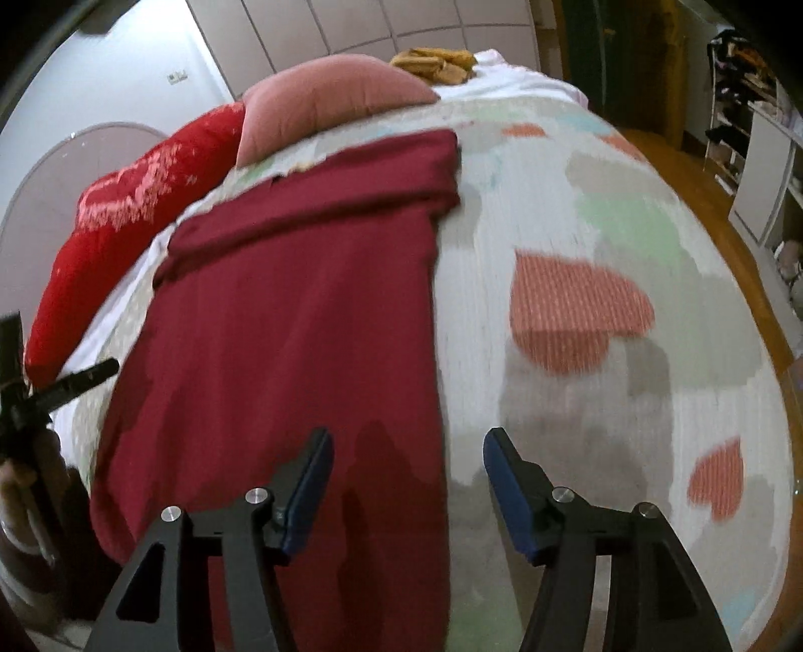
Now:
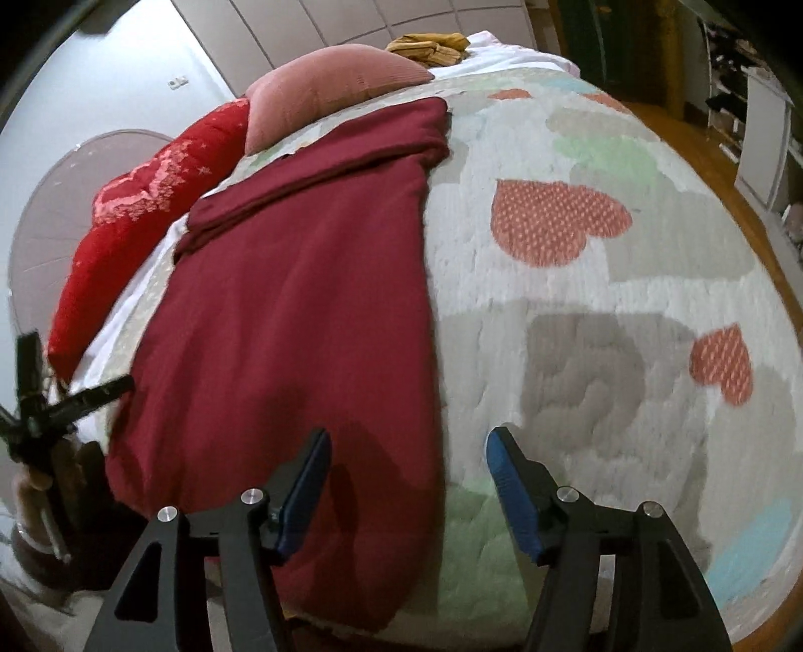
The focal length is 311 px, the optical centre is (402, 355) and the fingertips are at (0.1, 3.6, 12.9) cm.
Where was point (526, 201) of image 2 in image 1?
[547, 285]
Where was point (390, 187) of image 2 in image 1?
[395, 244]
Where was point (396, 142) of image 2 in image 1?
[401, 185]
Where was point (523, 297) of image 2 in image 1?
[540, 422]
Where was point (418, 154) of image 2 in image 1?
[425, 201]
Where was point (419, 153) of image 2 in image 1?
[426, 201]
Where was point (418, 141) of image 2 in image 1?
[426, 186]
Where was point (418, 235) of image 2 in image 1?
[428, 318]
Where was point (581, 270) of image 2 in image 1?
[602, 385]
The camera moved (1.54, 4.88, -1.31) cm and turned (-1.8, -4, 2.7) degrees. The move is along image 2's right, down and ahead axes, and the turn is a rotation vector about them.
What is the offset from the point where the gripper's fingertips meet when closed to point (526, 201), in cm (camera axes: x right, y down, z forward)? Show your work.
Match in image 1: (547, 285)
Lens distortion: too large to triangulate
Estimated depth: about 17.1 cm
Right of the camera: about 7.9 cm
Down from the camera: about -9.9 cm
From the fingertips = (right, down, depth) - fingertips = (7.9, -9.9, 17.1) - (0.1, 3.6, 12.9) = (7.8, -13.5, 4.2) cm
Between the fingers? no
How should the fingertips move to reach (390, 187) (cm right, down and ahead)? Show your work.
Match in image 1: (395, 244)
Lens distortion: too large to triangulate
Estimated depth: about 21.9 cm
Right of the camera: about -1.0 cm
Down from the camera: about -13.3 cm
From the fingertips = (right, down, depth) - fingertips = (-1.0, -13.3, 21.9) - (0.1, 3.6, 12.9) = (-1.1, -16.9, 9.0) cm
Between the fingers? no
